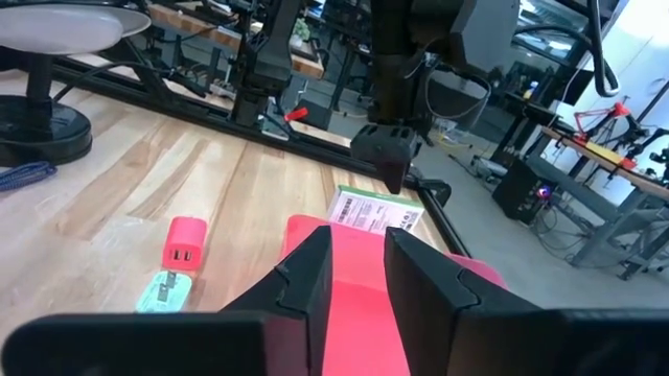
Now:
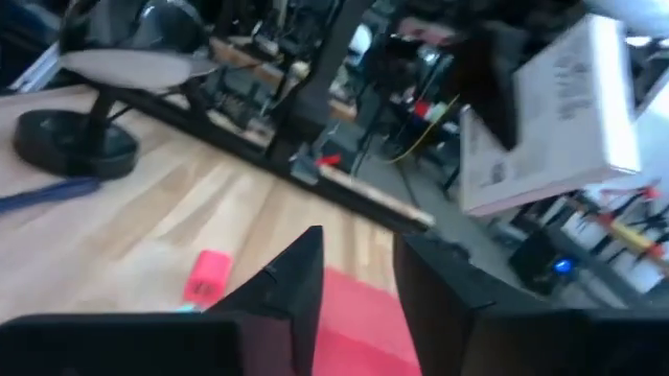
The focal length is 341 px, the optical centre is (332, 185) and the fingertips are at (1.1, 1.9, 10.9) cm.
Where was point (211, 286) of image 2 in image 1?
[190, 252]
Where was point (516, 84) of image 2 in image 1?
out of view
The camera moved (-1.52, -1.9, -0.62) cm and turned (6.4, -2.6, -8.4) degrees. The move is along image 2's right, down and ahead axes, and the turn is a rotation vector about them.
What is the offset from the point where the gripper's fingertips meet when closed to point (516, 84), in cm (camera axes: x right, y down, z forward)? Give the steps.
In image 1: out of view, so can't triangulate
Estimated depth ≈ 21.6 cm
Right of the camera ≈ 11.8 cm
Down from the camera ≈ -6.5 cm
Offset = (right, down, depth) − fingertips = (11.8, -6.5, 21.6) − (1.1, 1.9, 10.9) = (10.7, -8.4, 10.7) cm
Between the fingers? no
